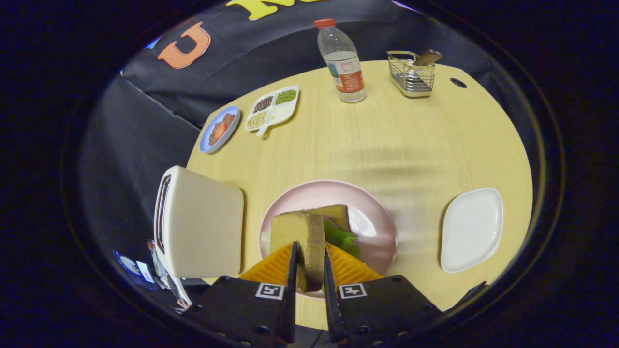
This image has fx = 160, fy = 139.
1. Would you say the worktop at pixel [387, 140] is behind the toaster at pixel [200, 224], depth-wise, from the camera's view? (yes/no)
yes
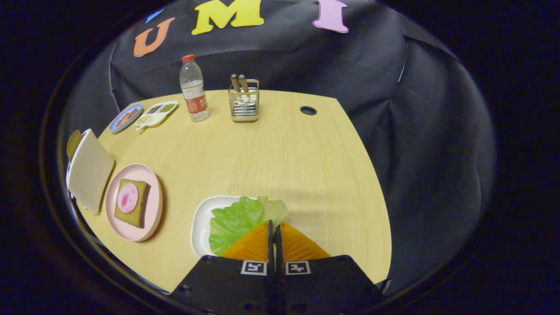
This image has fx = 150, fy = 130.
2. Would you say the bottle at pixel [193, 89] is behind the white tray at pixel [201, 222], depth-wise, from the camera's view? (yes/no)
yes
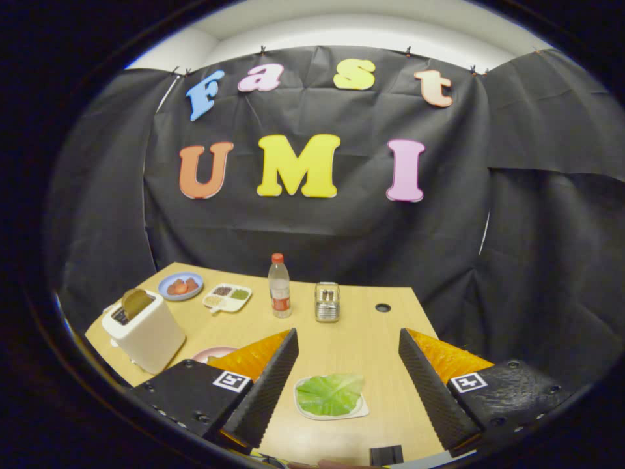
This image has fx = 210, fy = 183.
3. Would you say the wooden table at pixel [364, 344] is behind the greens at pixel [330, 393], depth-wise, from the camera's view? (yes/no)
yes
